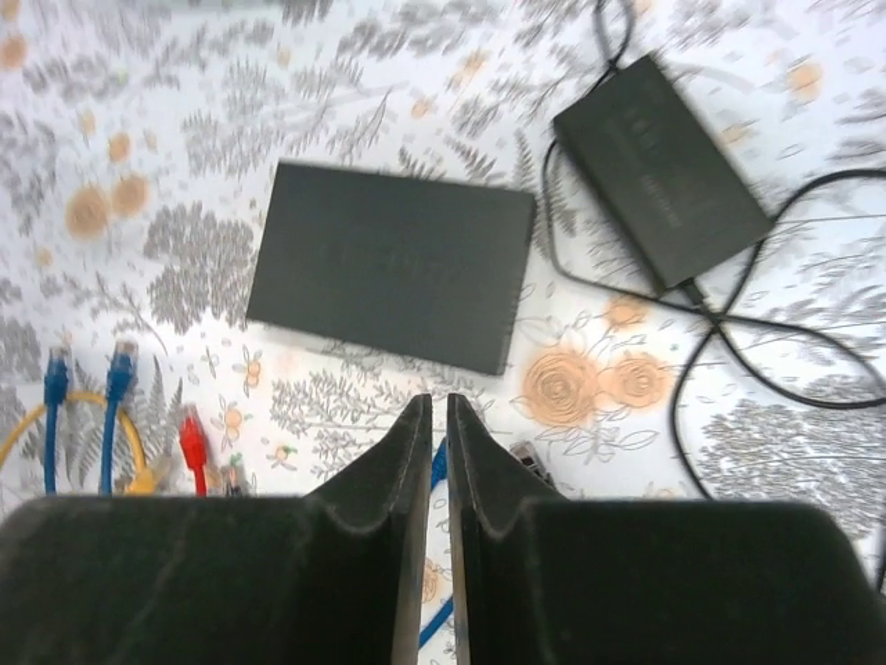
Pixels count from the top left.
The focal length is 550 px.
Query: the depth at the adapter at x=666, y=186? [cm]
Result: 25.7 cm
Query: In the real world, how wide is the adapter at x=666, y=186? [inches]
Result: 2.2 in
